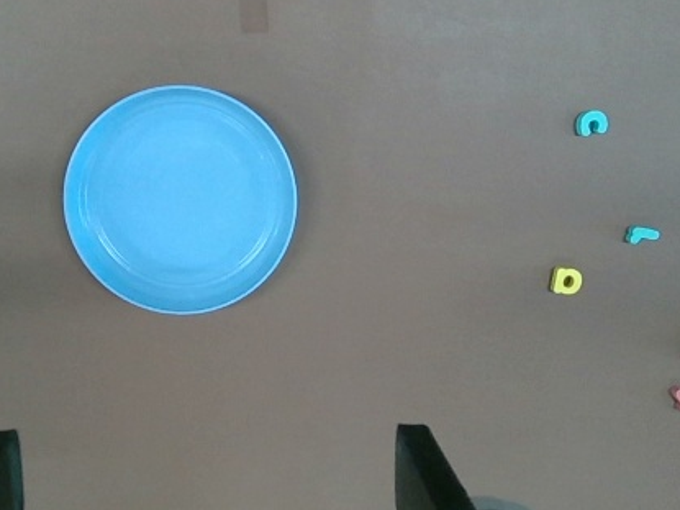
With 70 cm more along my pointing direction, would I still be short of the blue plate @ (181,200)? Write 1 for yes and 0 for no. 0
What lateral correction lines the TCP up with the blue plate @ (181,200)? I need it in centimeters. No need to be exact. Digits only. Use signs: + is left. +5
